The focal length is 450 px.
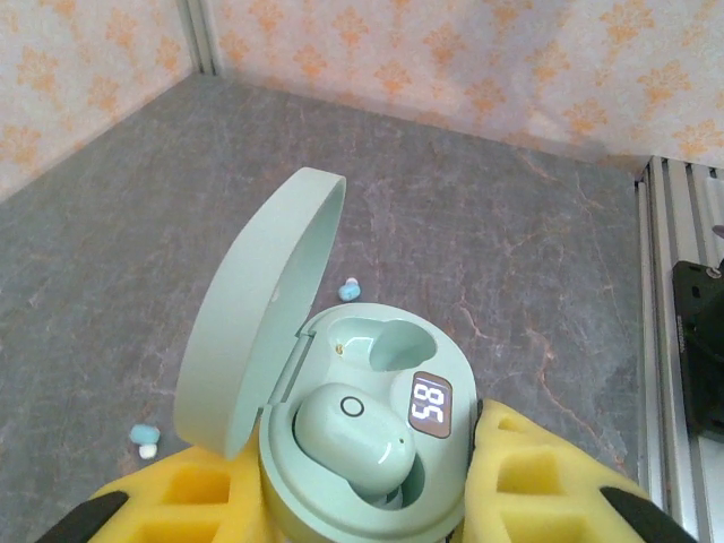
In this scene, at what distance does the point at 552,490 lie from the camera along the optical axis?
6.6cm

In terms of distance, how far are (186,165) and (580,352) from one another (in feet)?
1.66

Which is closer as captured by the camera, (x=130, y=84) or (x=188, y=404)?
(x=188, y=404)

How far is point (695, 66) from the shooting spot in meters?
0.53

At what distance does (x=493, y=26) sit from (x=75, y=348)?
614 millimetres

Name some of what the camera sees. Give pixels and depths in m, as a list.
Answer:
- lid (251, 328): 0.060 m
- aluminium rail (668, 283): 0.460 m
- mint-green charging case (373, 453): 0.070 m

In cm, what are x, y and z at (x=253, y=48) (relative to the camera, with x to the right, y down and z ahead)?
(-17.1, -37.5, 73.8)

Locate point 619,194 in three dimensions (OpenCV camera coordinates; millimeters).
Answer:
(333, -99, 559)

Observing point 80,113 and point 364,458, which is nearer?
point 364,458

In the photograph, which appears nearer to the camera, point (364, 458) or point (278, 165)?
point (364, 458)

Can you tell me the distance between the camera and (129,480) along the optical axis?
0.07 meters

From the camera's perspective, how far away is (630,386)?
0.38 m

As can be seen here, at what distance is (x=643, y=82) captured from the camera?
0.56 meters

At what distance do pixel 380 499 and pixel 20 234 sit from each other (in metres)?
0.56

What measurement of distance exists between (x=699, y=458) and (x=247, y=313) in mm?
422

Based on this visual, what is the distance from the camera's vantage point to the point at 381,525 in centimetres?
6.5

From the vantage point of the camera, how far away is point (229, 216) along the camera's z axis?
51.4 centimetres

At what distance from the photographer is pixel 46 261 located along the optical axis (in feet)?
1.51
